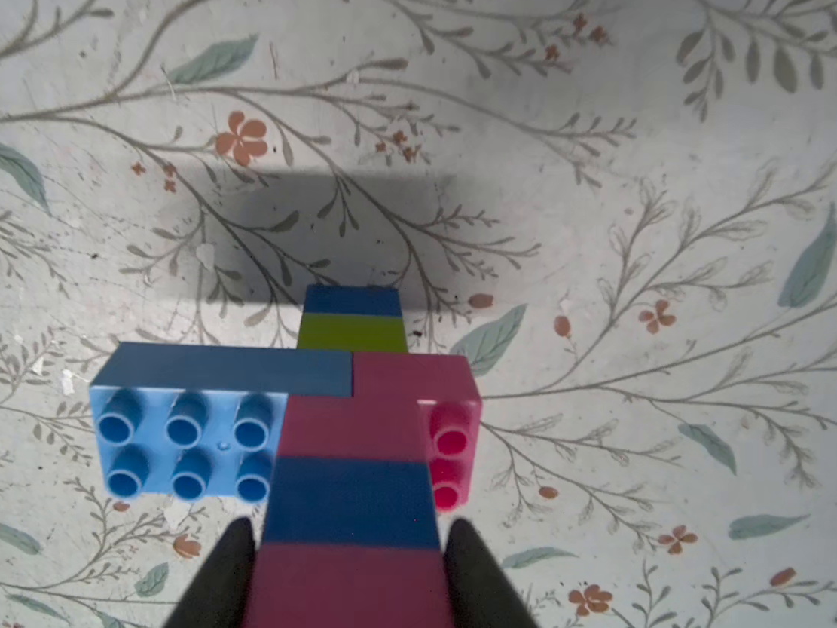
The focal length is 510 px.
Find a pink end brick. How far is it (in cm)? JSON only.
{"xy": [420, 378], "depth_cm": 12.7}
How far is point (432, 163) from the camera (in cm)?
16.1
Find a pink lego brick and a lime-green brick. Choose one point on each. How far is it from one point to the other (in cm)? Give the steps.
Pink lego brick: at (330, 426), depth ≈ 11.0 cm
Lime-green brick: at (325, 332), depth ≈ 15.1 cm
Gap in the image plane ≈ 1.4 cm
Depth gap = 15.1 - 11.0 = 4.1 cm
Distance = √(gap in the image plane² + depth gap²) = √(1.4² + 4.1²) = 4.3 cm
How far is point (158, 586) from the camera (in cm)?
22.6
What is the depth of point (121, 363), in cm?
13.0
